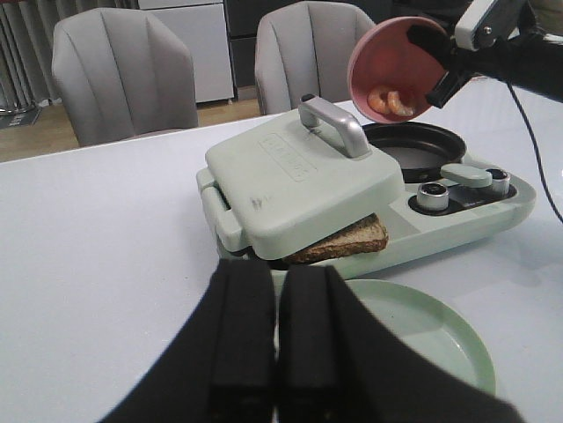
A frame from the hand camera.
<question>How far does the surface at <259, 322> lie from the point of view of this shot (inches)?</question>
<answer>3.5</answer>
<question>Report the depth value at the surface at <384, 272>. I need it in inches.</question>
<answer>18.9</answer>
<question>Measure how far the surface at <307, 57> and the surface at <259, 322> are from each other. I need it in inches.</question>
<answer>55.3</answer>
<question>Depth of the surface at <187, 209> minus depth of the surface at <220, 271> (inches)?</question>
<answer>20.5</answer>
